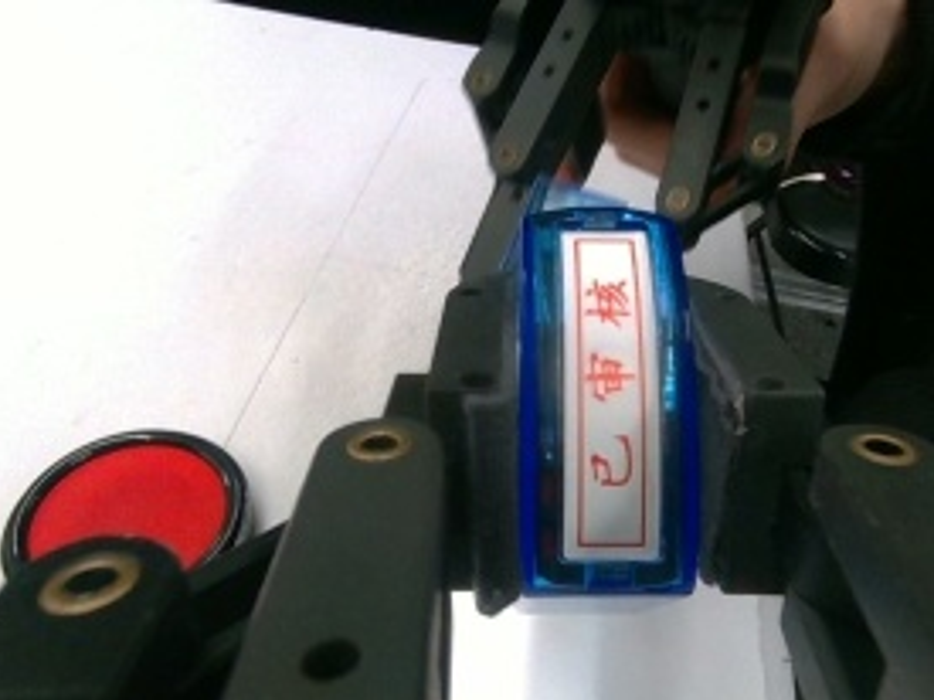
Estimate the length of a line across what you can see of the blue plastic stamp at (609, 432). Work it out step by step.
Real size ≈ 5.5 cm
Edges: (609, 208), (609, 592)
Size in pixels = 592 − 208 = 384 px
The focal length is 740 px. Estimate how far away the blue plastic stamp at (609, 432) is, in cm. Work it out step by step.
Depth = focal length × real size ÷ size in pixels = 740 × 5.5 ÷ 384 = 10.6 cm
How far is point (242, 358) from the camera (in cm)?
28.8
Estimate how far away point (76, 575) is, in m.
0.06
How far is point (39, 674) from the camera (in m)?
0.05
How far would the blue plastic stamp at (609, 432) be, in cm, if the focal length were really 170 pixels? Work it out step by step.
Depth = focal length × real size ÷ size in pixels = 170 × 5.5 ÷ 384 = 2.4 cm
